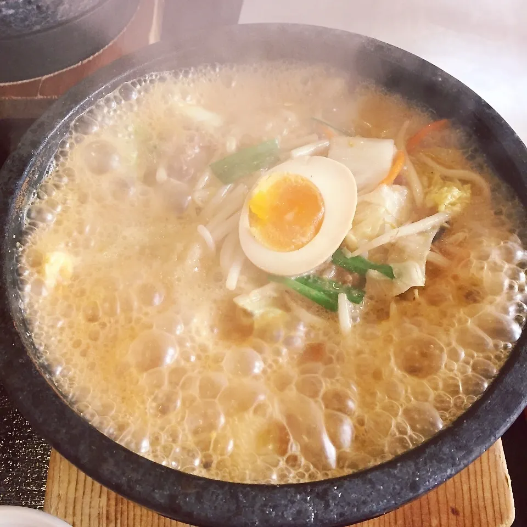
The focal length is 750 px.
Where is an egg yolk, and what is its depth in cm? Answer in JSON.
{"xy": [285, 212], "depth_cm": 29.6}
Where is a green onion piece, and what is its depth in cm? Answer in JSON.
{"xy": [246, 161], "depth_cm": 31.6}
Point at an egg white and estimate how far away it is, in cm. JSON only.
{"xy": [330, 227], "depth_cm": 29.4}
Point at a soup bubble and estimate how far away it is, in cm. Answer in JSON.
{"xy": [152, 350], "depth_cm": 27.7}
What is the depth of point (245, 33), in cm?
32.6
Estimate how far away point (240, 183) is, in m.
0.320
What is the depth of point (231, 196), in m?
0.314
